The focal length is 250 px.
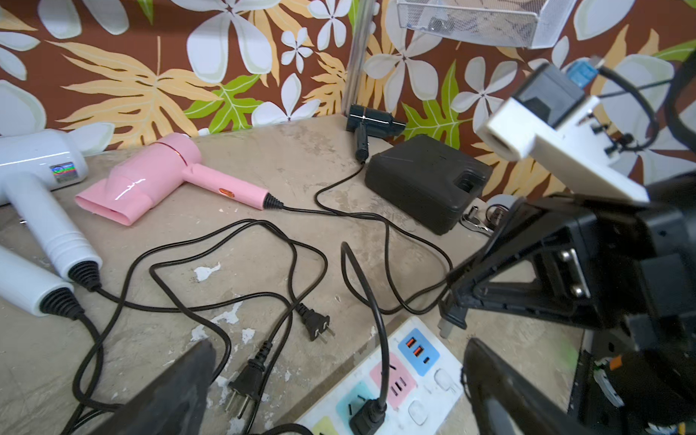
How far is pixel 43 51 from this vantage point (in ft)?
1.175

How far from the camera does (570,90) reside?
145 millimetres

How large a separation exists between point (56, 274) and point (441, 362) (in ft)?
1.400

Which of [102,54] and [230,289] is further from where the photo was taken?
[102,54]

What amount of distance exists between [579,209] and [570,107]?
0.183ft

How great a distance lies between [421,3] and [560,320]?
0.566m

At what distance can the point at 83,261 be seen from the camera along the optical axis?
263 mm

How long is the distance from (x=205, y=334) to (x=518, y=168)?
654 mm

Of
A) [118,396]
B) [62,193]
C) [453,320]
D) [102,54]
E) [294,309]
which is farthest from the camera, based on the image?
[102,54]

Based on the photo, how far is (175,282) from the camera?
297mm

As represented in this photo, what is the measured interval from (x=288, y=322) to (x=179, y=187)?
29.0 cm

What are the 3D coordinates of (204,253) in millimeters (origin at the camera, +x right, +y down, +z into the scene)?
(-189, 44, 328)

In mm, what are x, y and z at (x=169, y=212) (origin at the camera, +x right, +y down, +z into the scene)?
(-266, -7, 369)

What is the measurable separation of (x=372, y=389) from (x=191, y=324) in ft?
0.646

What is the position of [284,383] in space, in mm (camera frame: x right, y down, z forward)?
(-63, 152, 250)

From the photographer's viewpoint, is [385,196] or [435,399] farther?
[385,196]

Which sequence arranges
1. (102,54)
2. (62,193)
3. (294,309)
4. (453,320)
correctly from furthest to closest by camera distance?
(102,54), (62,193), (294,309), (453,320)

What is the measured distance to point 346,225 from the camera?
1.416 ft

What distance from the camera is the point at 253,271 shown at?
0.329 m

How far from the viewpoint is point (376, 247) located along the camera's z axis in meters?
0.410

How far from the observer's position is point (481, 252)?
0.619 feet

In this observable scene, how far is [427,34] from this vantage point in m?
0.615

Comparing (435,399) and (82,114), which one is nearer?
(435,399)
